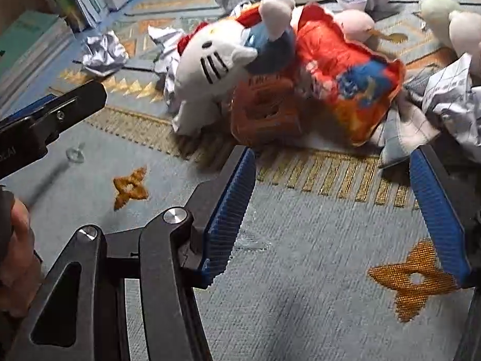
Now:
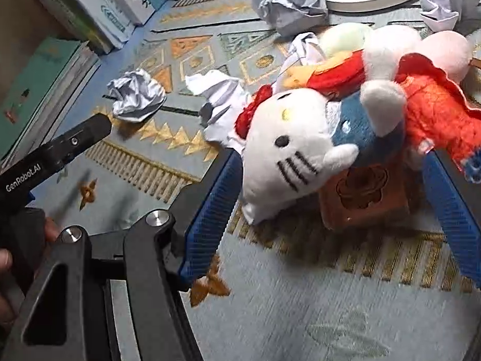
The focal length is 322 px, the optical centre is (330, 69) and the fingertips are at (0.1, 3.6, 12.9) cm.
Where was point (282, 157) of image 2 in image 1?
[204, 55]
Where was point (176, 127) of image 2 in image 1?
[132, 80]
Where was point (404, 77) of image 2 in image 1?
[304, 22]
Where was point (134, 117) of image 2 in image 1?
[99, 71]
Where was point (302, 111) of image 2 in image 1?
[225, 30]
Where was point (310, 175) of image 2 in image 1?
[222, 71]
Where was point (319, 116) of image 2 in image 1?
[236, 35]
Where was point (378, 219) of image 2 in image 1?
[274, 133]
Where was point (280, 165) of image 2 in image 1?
[202, 60]
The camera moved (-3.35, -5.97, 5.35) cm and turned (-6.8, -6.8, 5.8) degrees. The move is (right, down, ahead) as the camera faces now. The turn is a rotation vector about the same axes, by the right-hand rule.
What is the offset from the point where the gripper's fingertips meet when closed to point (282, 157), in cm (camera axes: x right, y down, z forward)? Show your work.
In image 1: (204, 55)
Lens distortion: small
With the camera's turn undone = (204, 55) rotated by (6.8, 6.8, -5.8) degrees = (243, 28)
Shift in y = 28 − 157 = -129 px
Pixels from centre = 28 − 69 = -41 px
Depth = (focal length × move down − pixels from centre × move ahead) ÷ shift = (322 × (-5.97) − (-41) × 5.35) ÷ (-129) = (-1922.34 − (-219.35)) ÷ (-129) = -1702.99 ÷ (-129) = 13.2 cm
Right of the camera ≈ -2.1 cm
Down from the camera ≈ 3.7 cm
Offset = (right, down, depth) − fingertips = (-2.1, 3.7, 13.2) − (0.1, 3.6, 12.9) = (-2.2, 0.1, 0.3) cm
Between the fingers? maybe
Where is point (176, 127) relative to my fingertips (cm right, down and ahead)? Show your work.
In image 1: (132, 80)
Lens distortion: large, but it mostly cancels out here
With the camera's turn undone = (132, 80) rotated by (6.8, 6.8, -5.8) degrees = (181, 59)
Shift in y = 59 − 127 = -68 px
Pixels from centre = 59 − 69 = -10 px
Depth = (focal length × move down − pixels from centre × move ahead) ÷ shift = (322 × (-5.97) − (-10) × 5.35) ÷ (-68) = (-1922.34 − (-53.5)) ÷ (-68) = -1868.84 ÷ (-68) = 27.5 cm
Right of the camera ≈ -14.6 cm
Down from the camera ≈ 5.5 cm
Offset = (right, down, depth) − fingertips = (-14.6, 5.5, 27.5) − (0.1, 3.6, 12.9) = (-14.7, 1.9, 14.6) cm
Between the fingers? no
